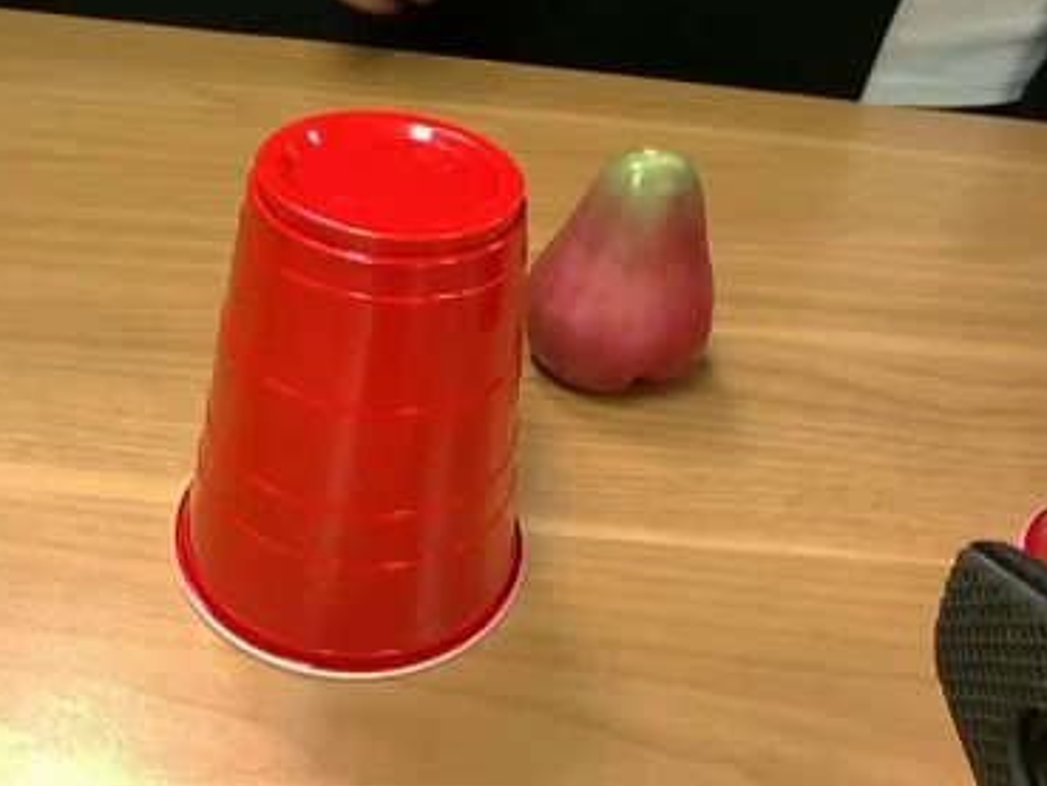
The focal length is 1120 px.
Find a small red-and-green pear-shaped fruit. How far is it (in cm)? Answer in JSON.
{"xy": [622, 273], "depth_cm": 34.2}
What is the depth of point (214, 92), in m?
0.54
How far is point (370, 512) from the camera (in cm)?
25.2
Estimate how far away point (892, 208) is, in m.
0.51
